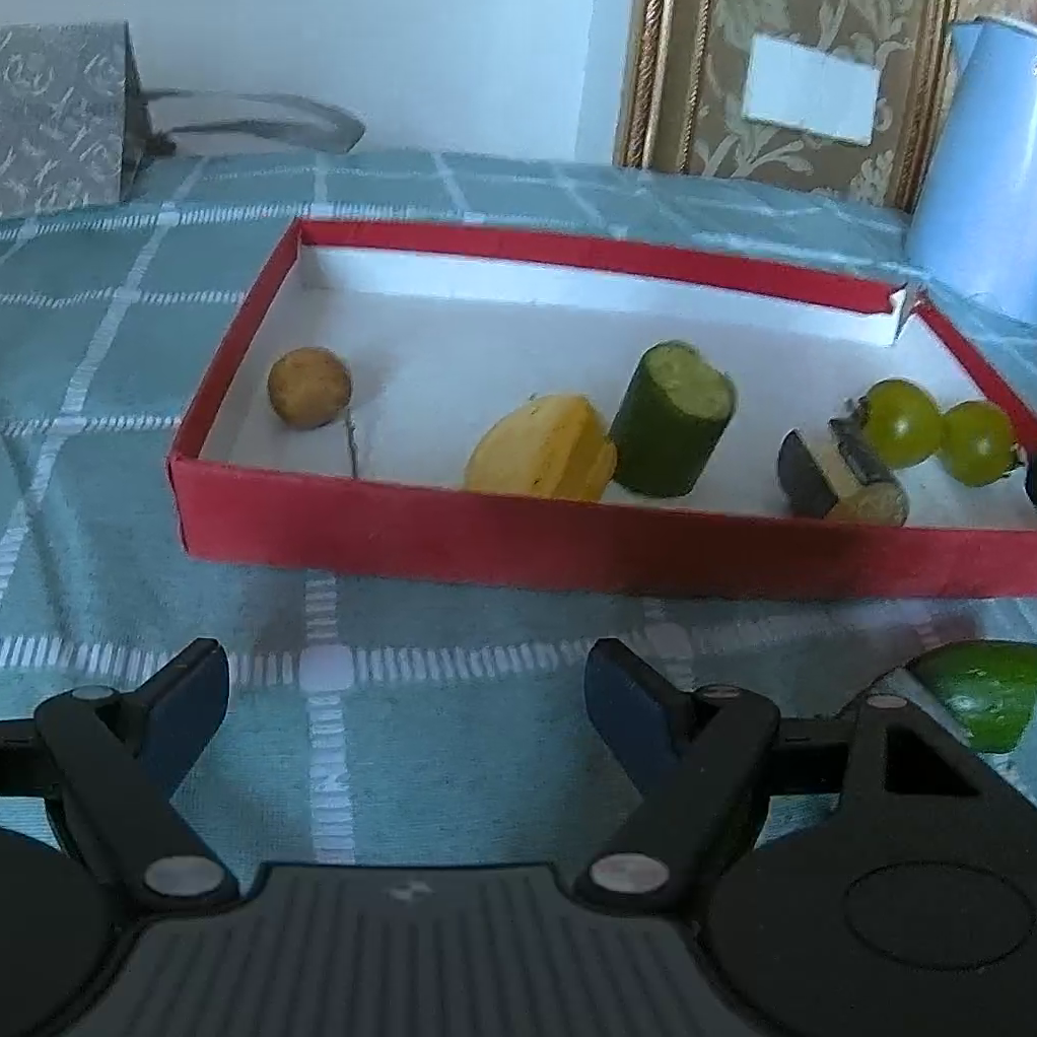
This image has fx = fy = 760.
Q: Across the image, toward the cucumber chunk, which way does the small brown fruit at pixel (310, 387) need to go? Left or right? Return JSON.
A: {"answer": "right"}
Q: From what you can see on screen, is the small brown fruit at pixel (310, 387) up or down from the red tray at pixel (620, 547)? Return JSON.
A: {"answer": "up"}
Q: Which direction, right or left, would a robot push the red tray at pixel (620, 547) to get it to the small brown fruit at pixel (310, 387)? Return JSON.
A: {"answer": "left"}
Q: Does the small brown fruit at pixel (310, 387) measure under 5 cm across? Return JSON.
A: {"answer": true}
